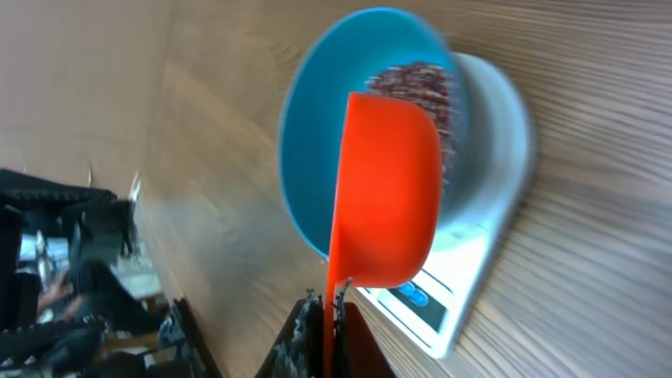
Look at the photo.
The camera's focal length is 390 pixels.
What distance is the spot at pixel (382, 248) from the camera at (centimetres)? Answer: 10.4 centimetres.
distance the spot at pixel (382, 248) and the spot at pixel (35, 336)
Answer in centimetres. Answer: 27.6 centimetres.
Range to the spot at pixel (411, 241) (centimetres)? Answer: 10.6 centimetres.
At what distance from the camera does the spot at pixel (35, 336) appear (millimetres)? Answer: 259 millimetres.
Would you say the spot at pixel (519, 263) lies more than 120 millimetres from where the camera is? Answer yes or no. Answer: Yes.
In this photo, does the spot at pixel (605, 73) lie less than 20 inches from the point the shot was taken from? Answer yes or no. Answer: Yes.
